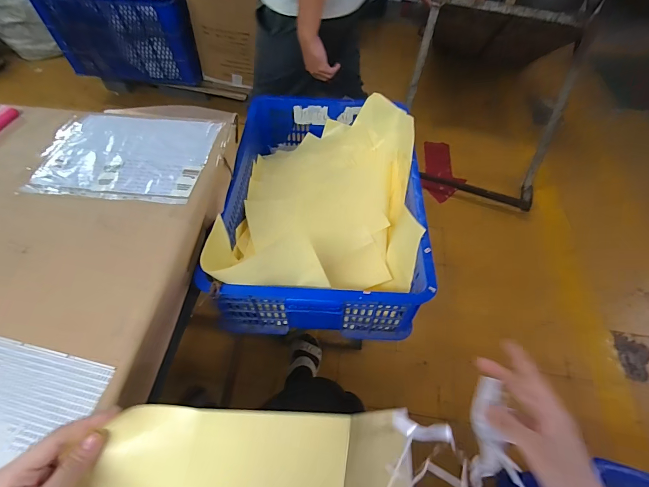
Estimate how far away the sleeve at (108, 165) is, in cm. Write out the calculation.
Opposite edges: (21, 190), (220, 125)
True span ~ 40.4 cm
Span in pixels = sqrt((220 - 21)**2 + (190 - 125)**2) = 209 px
Focal length ~ 340 px
Distance from the camera = focal length * true span / span in pixels = 340 * 40.4 / 209 = 65.7 cm
